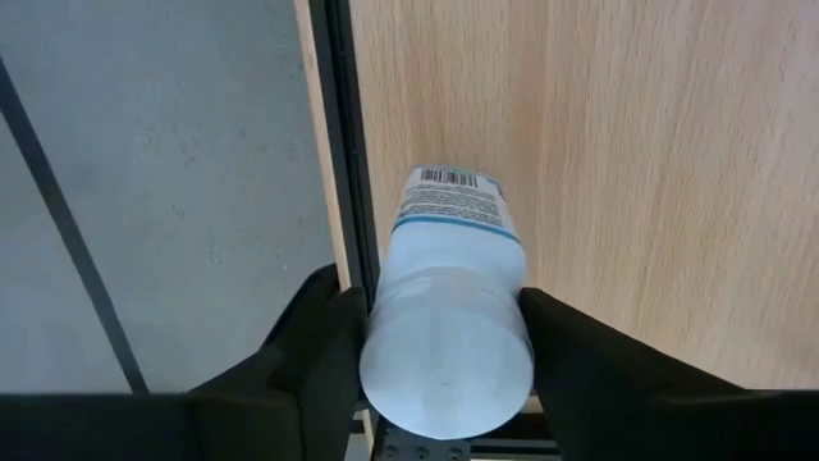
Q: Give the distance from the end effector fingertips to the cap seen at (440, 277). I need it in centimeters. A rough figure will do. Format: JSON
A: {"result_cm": 2}
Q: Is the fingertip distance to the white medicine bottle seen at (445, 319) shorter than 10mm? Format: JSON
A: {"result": false}
